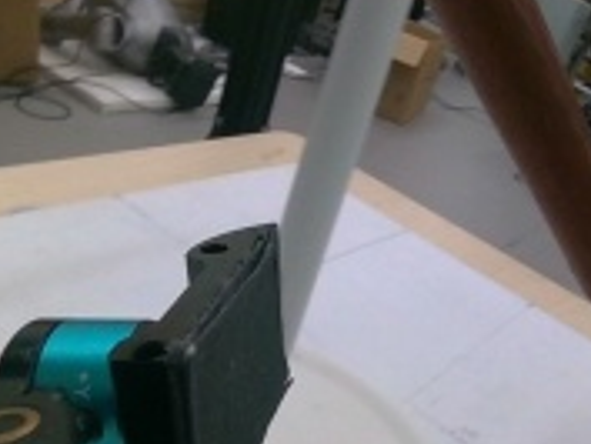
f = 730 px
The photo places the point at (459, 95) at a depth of 13 feet.
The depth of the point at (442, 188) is 9 feet.
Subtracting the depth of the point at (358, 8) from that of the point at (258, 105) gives 4 feet.
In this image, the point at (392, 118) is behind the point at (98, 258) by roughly 9 feet.
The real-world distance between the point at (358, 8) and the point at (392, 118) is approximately 10 feet.
